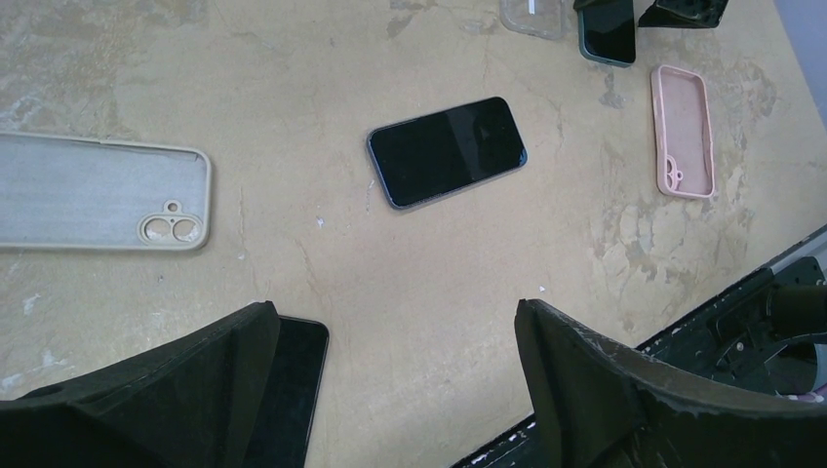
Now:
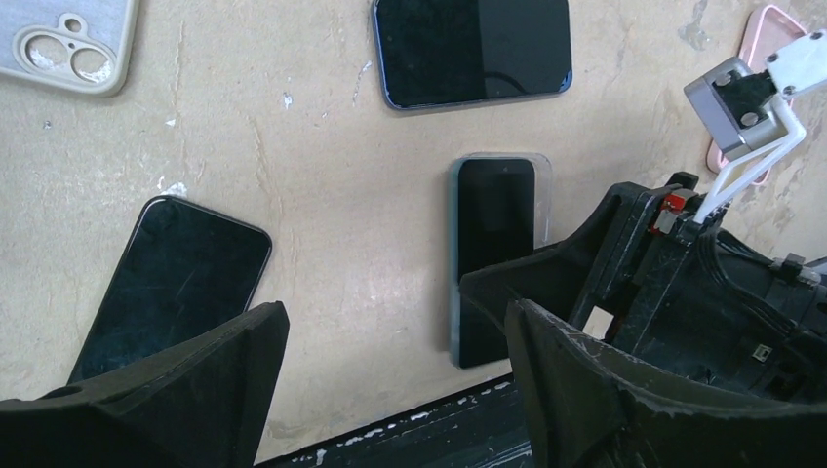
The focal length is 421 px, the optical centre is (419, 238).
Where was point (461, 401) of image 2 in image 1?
[512, 438]
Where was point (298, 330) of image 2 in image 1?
[361, 399]
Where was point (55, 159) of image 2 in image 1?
[166, 301]
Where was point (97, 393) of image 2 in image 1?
on the gripper
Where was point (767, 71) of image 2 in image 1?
moved
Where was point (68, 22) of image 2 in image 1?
[169, 206]
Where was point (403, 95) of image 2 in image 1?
[402, 197]
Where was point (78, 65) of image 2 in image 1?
[177, 232]
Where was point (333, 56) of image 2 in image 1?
[346, 183]
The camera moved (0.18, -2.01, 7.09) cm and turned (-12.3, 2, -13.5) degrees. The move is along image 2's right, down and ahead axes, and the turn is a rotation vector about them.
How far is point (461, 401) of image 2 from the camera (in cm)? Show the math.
In image 1: (512, 438)
Lens distortion: small
Corrected for the turn = (512, 438) rotated by (12.3, -2, 13.5) degrees = (455, 349)
Shift in y = 349 - 401 = -52 px
Pixels from centre = 349 - 238 = 111 px
Depth = (focal length × move down - pixels from centre × move ahead) / shift = (421 × (-2.01) - 111 × 7.09) / (-52) = (-846.21 - 786.99) / (-52) = -1633.2 / (-52) = 31.4 cm
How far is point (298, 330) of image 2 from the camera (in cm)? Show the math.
In image 1: (361, 399)
Lens distortion: small
Corrected for the turn = (361, 399) rotated by (12.3, -2, 13.5) degrees = (325, 285)
Shift in y = 285 - 330 = -45 px
Pixels from centre = 285 - 238 = 47 px
Depth = (focal length × move down - pixels from centre × move ahead) / shift = (421 × (-2.01) - 47 × 7.09) / (-45) = (-846.21 - 333.23) / (-45) = -1179.44 / (-45) = 26.2 cm
